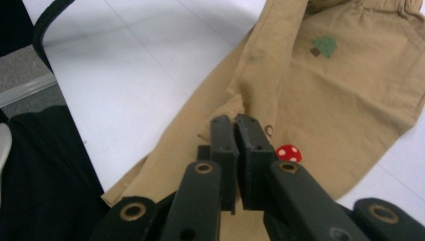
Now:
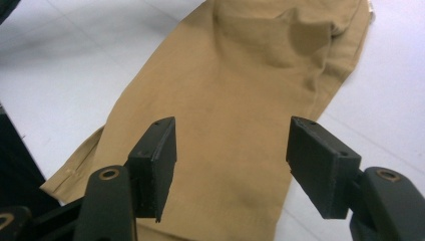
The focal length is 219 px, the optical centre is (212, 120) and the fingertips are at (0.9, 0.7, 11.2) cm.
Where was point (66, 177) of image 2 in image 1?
[123, 190]
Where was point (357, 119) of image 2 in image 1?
[414, 179]
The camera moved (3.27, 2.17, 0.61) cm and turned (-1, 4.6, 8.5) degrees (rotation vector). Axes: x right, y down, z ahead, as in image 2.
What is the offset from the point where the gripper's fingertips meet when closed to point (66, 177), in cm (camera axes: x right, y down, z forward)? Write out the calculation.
Match in image 1: (123, 190)
Lens distortion: small
Without the rotation = (123, 190) rotated by (1, -4.6, -8.5) degrees = (114, 202)
Shift in x = 114 − 66 = 48 px
Pixels from centre = 114 − 212 = -98 px
Depth = (focal length × move right − pixels from centre × move ahead) / shift = (219 × 3.27 − (-98) × 0.61) / 48 = (716.13 − (-59.78)) / 48 = 775.91 / 48 = 16.2 cm
Right of the camera = (x − centre x) × depth / focal length = (66 − 212) × 16.2 / 219 = -10.8 cm
Down from the camera = (y − centre y) × depth / focal length = (177 − 120) × 16.2 / 219 = 4.2 cm
From the fingertips = (right, down, depth) − fingertips = (-10.8, 4.2, 16.2) − (0.9, 0.7, 11.2) = (-11.7, 3.5, 5.0) cm
Would the fingertips close on that exact spot? no
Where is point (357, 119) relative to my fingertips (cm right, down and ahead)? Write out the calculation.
Match in image 1: (414, 179)
Lens distortion: small
Without the rotation = (414, 179) rotated by (1, -4.6, -8.5) degrees = (389, 144)
Shift in x = 389 − 357 = 32 px
Pixels from centre = 389 − 212 = 177 px
Depth = (focal length × move right − pixels from centre × move ahead) / shift = (219 × 3.27 − 177 × 0.61) / 32 = (716.13 − 107.97) / 32 = 608.16 / 32 = 19.0 cm
Right of the camera = (x − centre x) × depth / focal length = (357 − 212) × 19.0 / 219 = 12.6 cm
Down from the camera = (y − centre y) × depth / focal length = (119 − 120) × 19.0 / 219 = -0.1 cm
From the fingertips = (right, down, depth) − fingertips = (12.6, -0.1, 19.0) − (0.9, 0.7, 11.2) = (11.7, -0.8, 7.8) cm
Would the fingertips close on that exact spot? no
